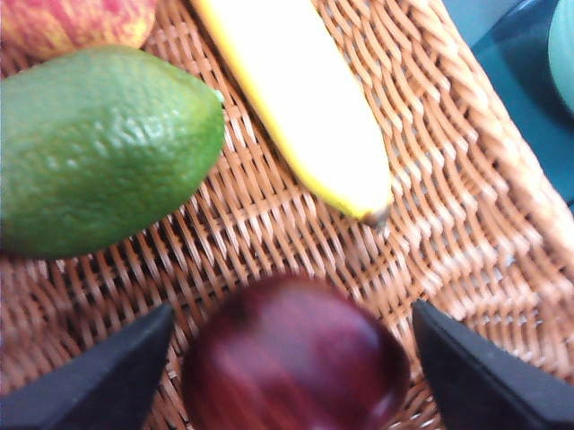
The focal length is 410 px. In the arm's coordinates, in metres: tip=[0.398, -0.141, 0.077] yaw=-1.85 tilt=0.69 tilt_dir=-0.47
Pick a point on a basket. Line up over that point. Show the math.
Basket: at (466, 134)
Spot straight below the gripper: (297, 313)
Offset right in the picture ≈ 0.060 m
Offset up in the picture ≈ 0.063 m
Picture right, in the arm's axes = (cos(yaw), sin(yaw)) = (cos(-1.85), sin(-1.85)) = (-0.276, -0.961)
Picture up, in the arm's axes = (-sin(yaw), cos(yaw)) = (0.961, -0.276)
Move = offset right · picture right + offset up · picture up = 0.060 · (-0.276, -0.961) + 0.063 · (0.961, -0.276) = (0.044, -0.075) m
Goal = tip + move = (0.398, -0.141) + (0.044, -0.075) = (0.442, -0.216) m
Distance to move = √(0.044² + (-0.075)²) = 0.087 m
Lined up already (within 0.02 m)? 0.087 ≥ 0.02, so no
